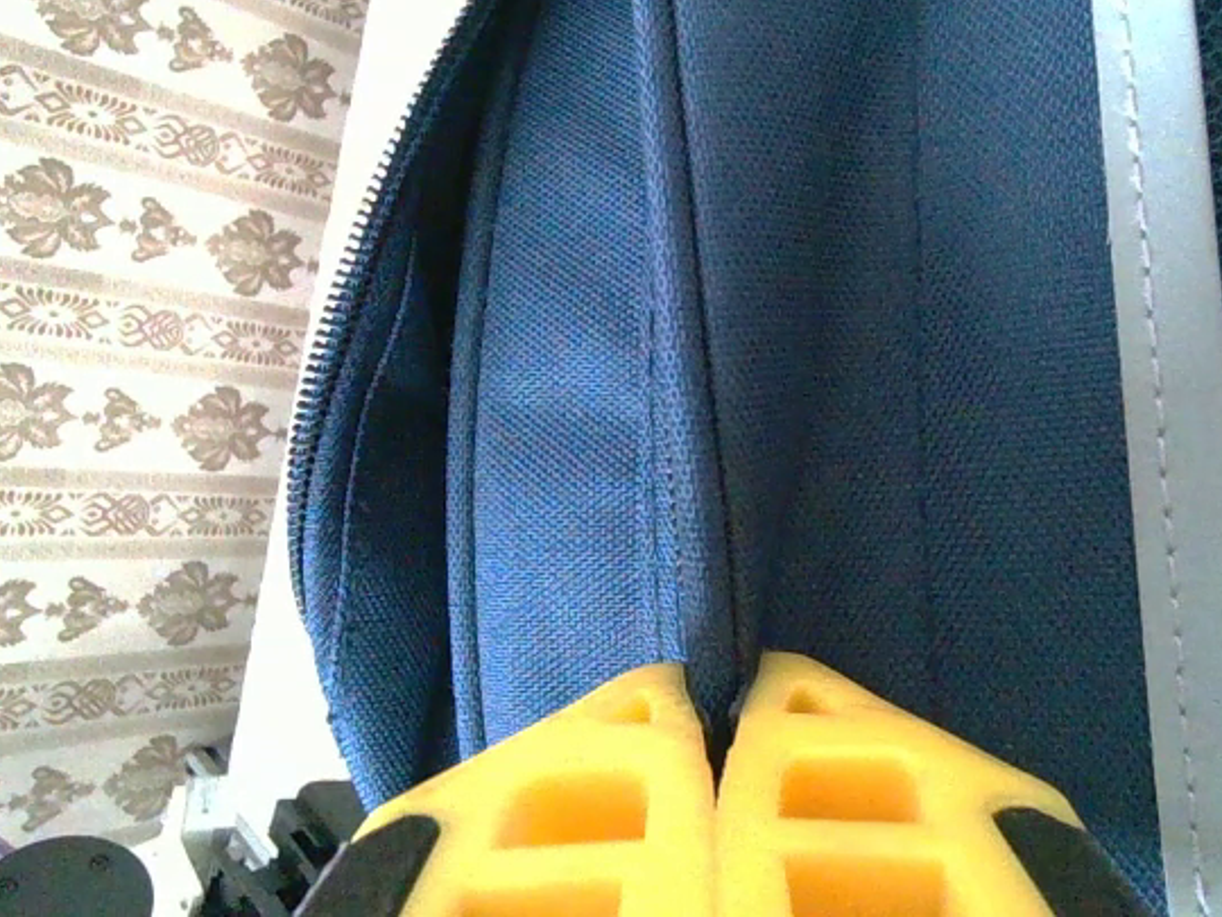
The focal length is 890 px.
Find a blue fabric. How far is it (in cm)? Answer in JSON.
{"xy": [736, 345], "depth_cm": 9.6}
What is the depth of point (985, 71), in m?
0.116
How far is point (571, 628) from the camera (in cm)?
10.9
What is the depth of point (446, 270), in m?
0.120
